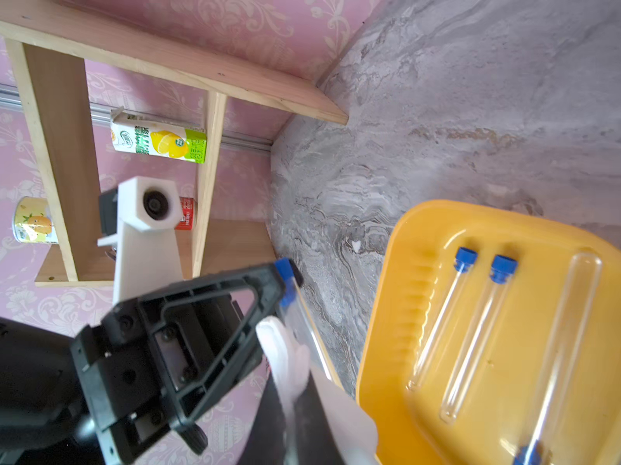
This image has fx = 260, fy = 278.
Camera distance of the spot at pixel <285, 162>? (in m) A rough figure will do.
roughly 0.67m
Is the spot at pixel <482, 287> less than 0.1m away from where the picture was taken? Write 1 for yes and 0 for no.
0
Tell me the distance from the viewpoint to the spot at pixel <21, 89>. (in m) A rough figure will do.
roughly 0.26m
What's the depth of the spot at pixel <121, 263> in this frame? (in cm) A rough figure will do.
roughly 15cm
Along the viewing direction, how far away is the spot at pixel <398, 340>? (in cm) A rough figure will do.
roughly 30cm
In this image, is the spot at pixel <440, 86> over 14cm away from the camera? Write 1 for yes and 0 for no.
1
